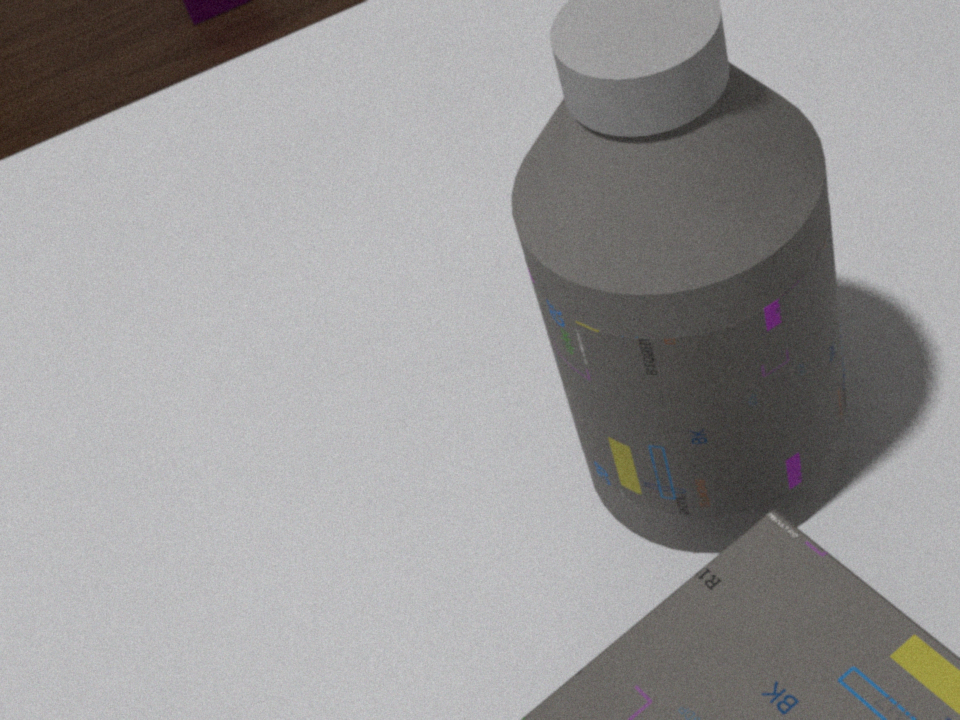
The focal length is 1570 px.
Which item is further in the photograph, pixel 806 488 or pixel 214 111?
pixel 214 111

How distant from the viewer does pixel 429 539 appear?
1.194 ft

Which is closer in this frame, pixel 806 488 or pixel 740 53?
pixel 806 488

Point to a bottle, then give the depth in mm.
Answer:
(685, 276), 279 mm

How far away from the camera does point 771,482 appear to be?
327 millimetres

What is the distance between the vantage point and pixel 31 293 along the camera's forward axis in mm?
453

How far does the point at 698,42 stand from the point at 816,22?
20.0cm

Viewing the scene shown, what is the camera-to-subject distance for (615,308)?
287 millimetres

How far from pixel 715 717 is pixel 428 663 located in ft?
0.253

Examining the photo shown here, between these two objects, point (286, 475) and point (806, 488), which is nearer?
point (806, 488)

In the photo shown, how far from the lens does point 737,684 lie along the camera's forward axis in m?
0.291

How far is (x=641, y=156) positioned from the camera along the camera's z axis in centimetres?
27.5

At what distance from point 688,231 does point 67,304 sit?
0.751ft

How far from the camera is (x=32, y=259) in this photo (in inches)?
18.23

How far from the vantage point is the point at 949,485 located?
1.119 feet

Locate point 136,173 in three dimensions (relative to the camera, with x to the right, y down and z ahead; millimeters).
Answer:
(-105, -57, 478)

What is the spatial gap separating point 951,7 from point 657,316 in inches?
8.13

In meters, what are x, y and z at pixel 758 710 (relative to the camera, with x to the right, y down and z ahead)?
(0.051, 0.064, 0.287)
